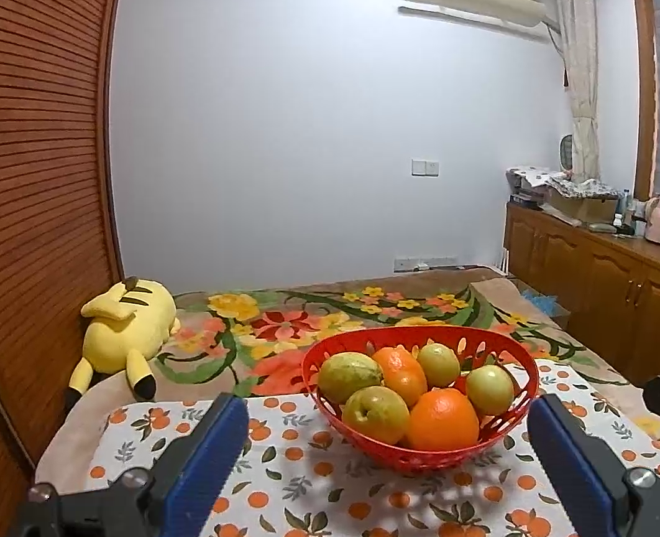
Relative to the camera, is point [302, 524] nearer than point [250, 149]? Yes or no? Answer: Yes
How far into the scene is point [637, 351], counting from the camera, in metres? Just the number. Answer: 1.22
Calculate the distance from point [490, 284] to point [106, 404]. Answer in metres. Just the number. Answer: 1.47
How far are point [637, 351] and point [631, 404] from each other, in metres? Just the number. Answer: 0.72
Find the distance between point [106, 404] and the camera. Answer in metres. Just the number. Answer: 0.75
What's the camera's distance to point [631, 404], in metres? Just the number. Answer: 0.73
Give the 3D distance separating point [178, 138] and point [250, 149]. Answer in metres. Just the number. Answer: 0.43
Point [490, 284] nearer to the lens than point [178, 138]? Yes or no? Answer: Yes
